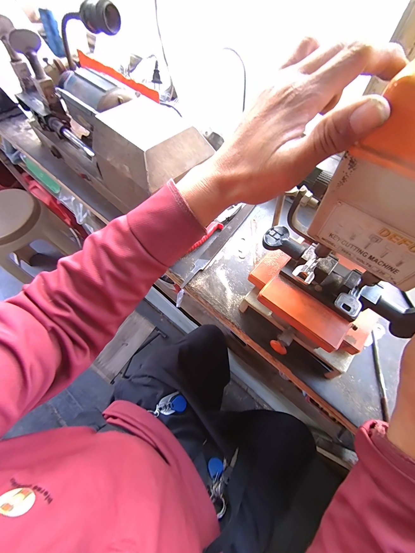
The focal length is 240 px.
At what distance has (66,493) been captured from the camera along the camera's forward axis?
0.196 metres

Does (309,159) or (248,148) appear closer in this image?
(309,159)

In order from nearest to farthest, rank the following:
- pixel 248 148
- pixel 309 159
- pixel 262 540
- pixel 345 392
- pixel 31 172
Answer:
pixel 309 159
pixel 248 148
pixel 345 392
pixel 262 540
pixel 31 172

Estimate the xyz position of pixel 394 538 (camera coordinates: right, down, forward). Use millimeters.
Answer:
(129, 181, 162)

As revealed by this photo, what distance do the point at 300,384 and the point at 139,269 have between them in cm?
27.3

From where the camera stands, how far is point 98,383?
1.001 metres

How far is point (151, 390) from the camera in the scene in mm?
500

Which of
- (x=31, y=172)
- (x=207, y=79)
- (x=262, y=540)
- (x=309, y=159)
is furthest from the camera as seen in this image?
(x=31, y=172)

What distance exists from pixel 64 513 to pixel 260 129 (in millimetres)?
334

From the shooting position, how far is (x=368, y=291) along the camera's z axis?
0.862ft

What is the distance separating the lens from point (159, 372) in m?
0.530

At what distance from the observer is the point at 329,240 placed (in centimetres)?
22.3

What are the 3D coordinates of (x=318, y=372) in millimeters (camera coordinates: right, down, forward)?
(154, 132, 325)

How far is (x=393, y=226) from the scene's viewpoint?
0.574ft

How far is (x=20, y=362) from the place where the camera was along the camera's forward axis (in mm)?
194

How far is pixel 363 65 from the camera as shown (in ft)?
0.513

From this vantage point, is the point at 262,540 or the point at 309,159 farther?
the point at 262,540

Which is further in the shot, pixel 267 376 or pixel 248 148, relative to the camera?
pixel 267 376

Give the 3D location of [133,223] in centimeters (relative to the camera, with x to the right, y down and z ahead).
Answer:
(-6.9, -4.9, 22.0)

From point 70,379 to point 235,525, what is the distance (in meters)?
0.376

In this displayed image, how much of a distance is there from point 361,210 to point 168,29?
0.597 meters

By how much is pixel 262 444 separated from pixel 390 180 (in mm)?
597

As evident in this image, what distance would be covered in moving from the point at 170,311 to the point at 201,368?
19.89 inches
